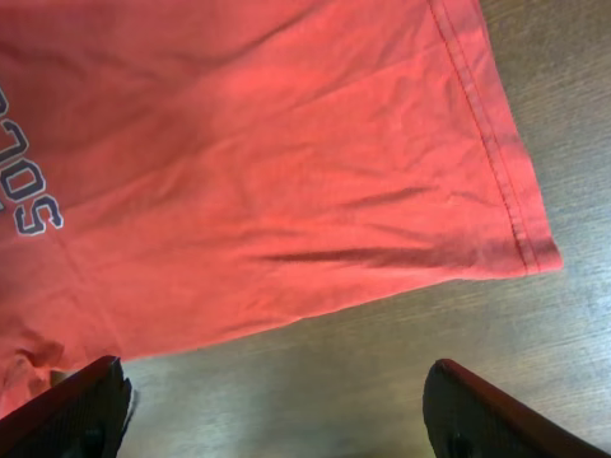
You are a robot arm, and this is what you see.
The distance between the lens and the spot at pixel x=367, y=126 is 257 mm.
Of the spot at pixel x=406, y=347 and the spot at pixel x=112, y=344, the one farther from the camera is the spot at pixel x=112, y=344.
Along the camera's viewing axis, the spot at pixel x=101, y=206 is 320 mm out.
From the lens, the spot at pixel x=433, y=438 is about 93 mm away.
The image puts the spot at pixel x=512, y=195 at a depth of 248 mm.
